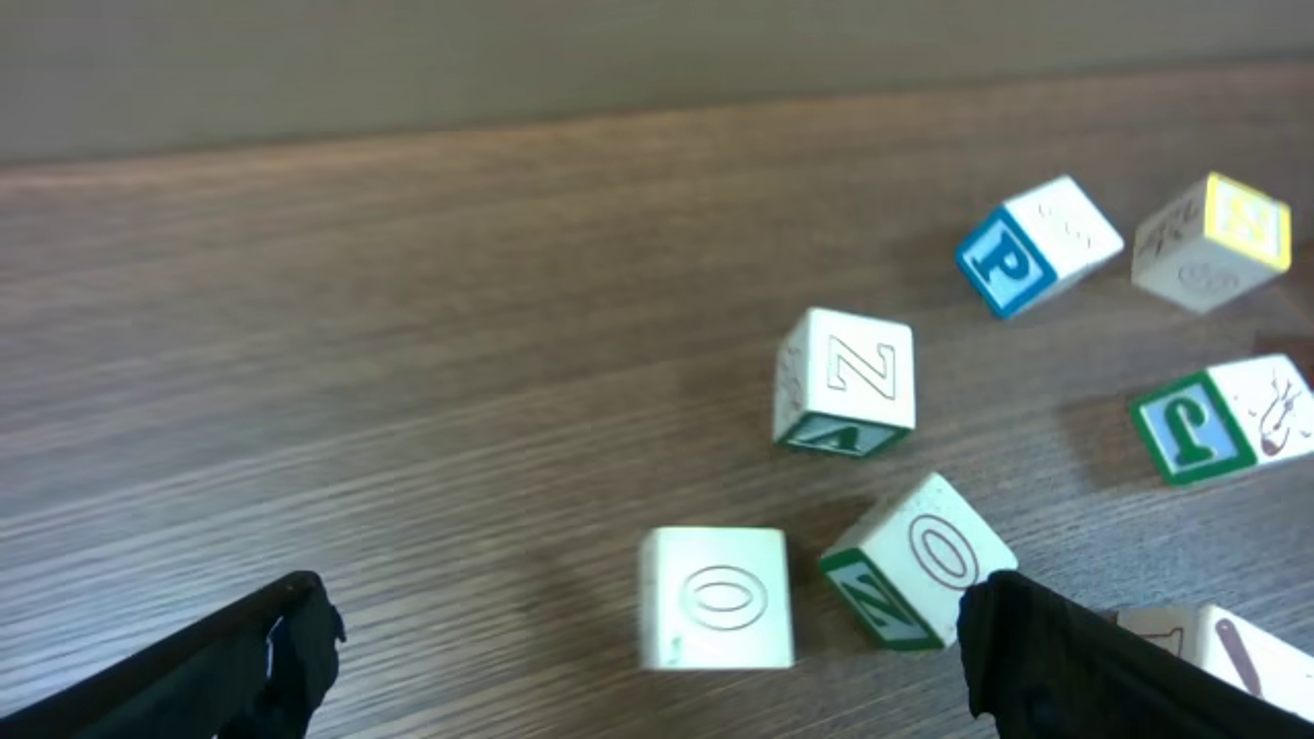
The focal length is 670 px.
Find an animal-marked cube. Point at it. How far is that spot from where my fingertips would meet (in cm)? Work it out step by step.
Where the fingertips would meet: pixel (651, 607), depth ~ 9.5 cm
Animal-marked cube: pixel (1041, 243), depth ~ 20.2 cm
Ahead = object depth - fingertip depth = 20.2 - 9.5 = 10.7 cm
Right of the fingertips ~ 11.8 cm
Down from the fingertips ~ -7.3 cm
Straight-line distance = sqrt(ahead**2 + right**2 + down**2) = sqrt(10.7**2 + 11.8**2 + (-7.3)**2) = 17.5 cm
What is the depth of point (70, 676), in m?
0.149
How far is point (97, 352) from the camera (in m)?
0.178
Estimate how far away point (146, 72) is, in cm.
17.7
